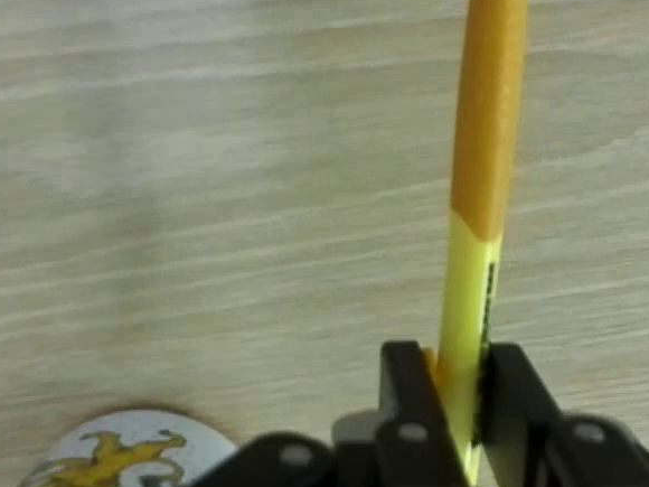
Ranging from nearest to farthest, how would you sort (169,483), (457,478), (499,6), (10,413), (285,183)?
(457,478) → (499,6) → (169,483) → (285,183) → (10,413)

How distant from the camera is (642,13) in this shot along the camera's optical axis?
216 millimetres

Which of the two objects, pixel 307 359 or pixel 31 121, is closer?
pixel 31 121

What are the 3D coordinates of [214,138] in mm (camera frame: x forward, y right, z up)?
(223, -30, 28)

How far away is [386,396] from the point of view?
152 millimetres

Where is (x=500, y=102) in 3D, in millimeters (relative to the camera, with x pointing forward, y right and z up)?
(145, 30, 24)

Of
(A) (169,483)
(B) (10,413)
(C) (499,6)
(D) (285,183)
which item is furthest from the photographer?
(B) (10,413)

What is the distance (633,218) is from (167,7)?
0.456 ft

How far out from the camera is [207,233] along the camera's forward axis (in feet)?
0.759

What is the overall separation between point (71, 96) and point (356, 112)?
2.97 inches

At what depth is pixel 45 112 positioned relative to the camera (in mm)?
219

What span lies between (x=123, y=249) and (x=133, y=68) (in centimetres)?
5.0

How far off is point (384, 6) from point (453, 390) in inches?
4.12

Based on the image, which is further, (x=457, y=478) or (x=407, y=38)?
(x=407, y=38)

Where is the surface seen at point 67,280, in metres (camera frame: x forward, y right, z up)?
(0.235, -0.074, -0.011)

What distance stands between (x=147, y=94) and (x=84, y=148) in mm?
23

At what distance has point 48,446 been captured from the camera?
0.252 meters

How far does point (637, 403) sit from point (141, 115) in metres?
0.171

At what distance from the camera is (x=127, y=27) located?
8.39 inches

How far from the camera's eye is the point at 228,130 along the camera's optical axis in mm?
222

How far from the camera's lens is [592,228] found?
235mm

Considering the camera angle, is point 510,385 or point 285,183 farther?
point 285,183

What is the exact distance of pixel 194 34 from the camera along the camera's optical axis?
21.4 centimetres
